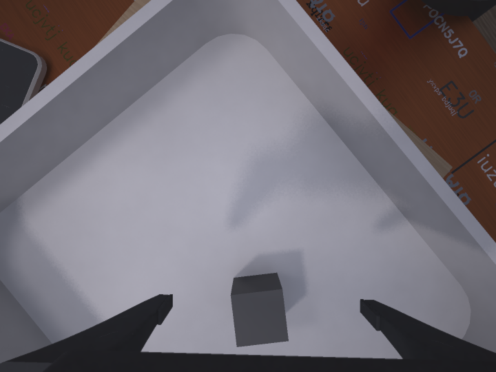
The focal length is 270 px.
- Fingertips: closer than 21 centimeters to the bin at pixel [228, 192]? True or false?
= true
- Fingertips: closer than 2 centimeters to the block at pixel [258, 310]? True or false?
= false
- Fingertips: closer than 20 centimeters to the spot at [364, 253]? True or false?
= true
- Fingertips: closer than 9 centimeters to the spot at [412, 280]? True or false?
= false
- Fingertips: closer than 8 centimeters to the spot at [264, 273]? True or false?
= true
